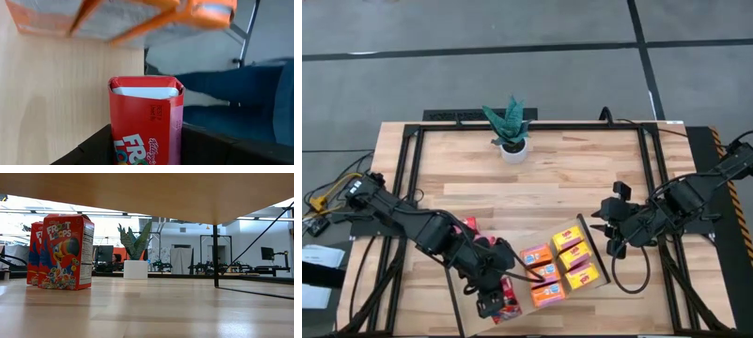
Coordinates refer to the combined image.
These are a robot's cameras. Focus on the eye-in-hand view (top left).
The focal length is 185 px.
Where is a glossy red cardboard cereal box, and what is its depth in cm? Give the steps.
Pixel: (145, 132)
Edges: (112, 138), (180, 138)
Apparent size = 180 - 112 = 68 px
Real size ≈ 3.3 cm
Depth = focal length × real size / apparent size = 185 × 3.3 / 68 = 9.0 cm
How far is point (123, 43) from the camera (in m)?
0.192
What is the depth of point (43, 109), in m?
0.184
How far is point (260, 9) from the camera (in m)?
1.956
